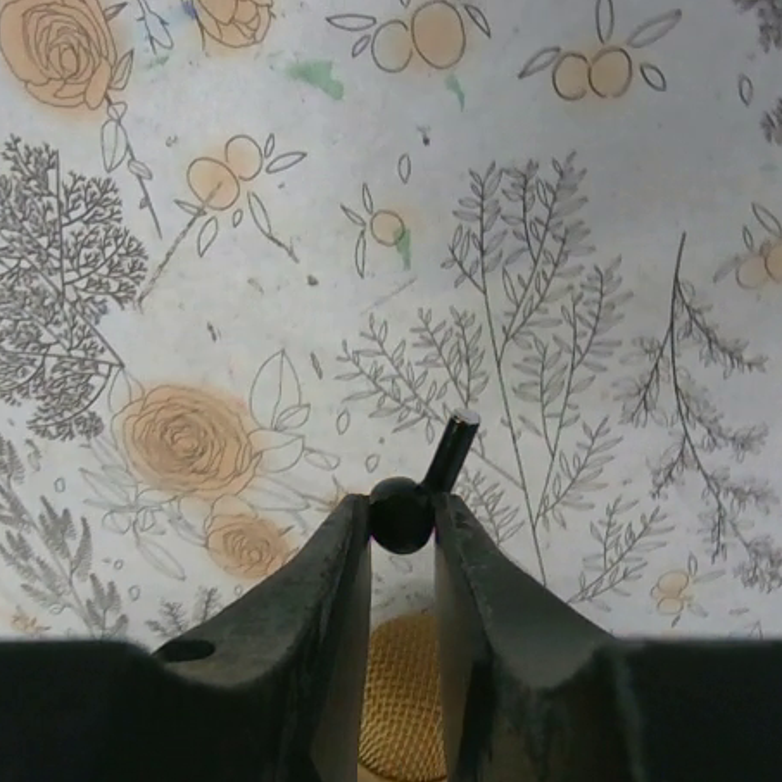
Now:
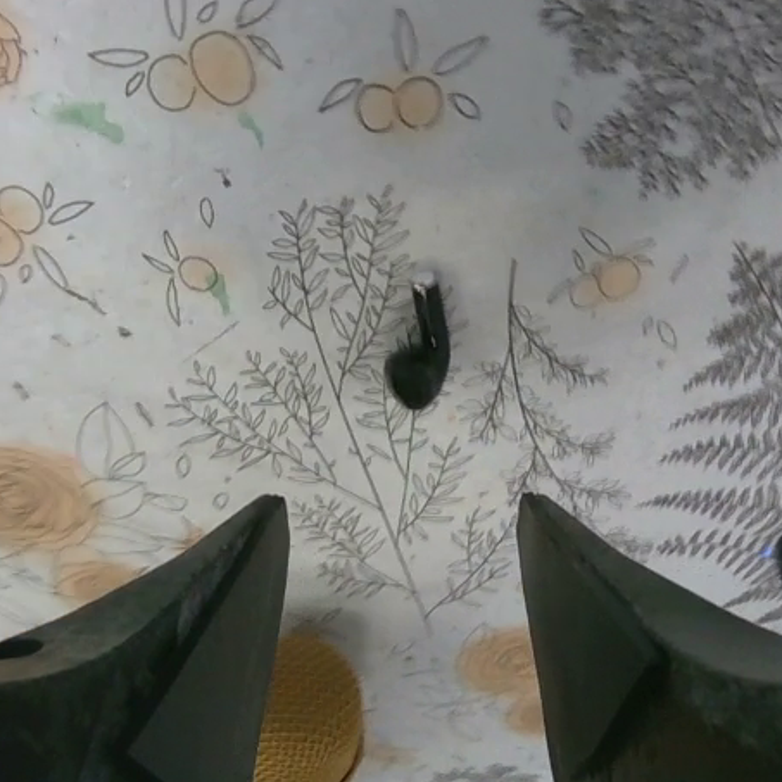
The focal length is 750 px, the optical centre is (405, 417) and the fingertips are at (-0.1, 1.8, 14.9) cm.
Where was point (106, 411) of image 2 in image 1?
[282, 359]
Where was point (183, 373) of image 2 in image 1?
[358, 326]
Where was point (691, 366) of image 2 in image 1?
out of view
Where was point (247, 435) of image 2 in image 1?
[407, 396]
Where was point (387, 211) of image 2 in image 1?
[569, 177]
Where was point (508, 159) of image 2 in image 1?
[689, 131]
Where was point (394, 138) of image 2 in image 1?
[583, 106]
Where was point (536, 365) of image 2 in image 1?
[694, 345]
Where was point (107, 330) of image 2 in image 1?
[297, 278]
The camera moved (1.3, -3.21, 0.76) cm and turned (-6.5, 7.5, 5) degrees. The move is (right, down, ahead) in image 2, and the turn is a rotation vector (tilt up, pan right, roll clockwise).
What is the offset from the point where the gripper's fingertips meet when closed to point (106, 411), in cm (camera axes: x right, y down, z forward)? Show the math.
Match in image 1: (282, 359)
Lens distortion: small
With the camera's turn undone = (282, 359) rotated by (6.5, -7.5, -5) degrees = (167, 285)
Disparity in y = 285 − 411 = -126 px
Pixels from centre = 285 − 417 = -132 px
Depth = (focal length × move down − pixels from centre × move ahead) / disparity = (750 × (-3.21) − (-132) × 0.76) / (-126) = (-2407.5 − (-100.32)) / (-126) = -2307.18 / (-126) = 18.3 cm
Right of the camera = (x − centre x) × depth / focal length = (106 − 405) × 18.3 / 750 = -7.3 cm
Down from the camera = (y − centre y) × depth / focal length = (411 − 417) × 18.3 / 750 = -0.1 cm
From the fingertips = (right, down, depth) − fingertips = (-7.3, -0.1, 18.3) − (-0.1, 1.8, 14.9) = (-7.2, -1.9, 3.4) cm
Between the fingers? no
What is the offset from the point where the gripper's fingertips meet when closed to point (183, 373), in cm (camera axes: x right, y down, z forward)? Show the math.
Match in image 1: (358, 326)
Lens distortion: small
With the camera's turn undone = (358, 326) rotated by (6.5, -7.5, -5) degrees = (244, 245)
Disparity in y = 245 − 373 = -128 px
Pixels from centre = 245 − 417 = -172 px
Depth = (focal length × move down − pixels from centre × move ahead) / disparity = (750 × (-3.21) − (-172) × 0.76) / (-128) = (-2407.5 − (-130.72)) / (-128) = -2276.78 / (-128) = 17.8 cm
Right of the camera = (x − centre x) × depth / focal length = (183 − 405) × 17.8 / 750 = -5.3 cm
Down from the camera = (y − centre y) × depth / focal length = (373 − 417) × 17.8 / 750 = -1.0 cm
From the fingertips = (right, down, depth) − fingertips = (-5.3, -1.0, 17.8) − (-0.1, 1.8, 14.9) = (-5.2, -2.8, 2.9) cm
Between the fingers? no
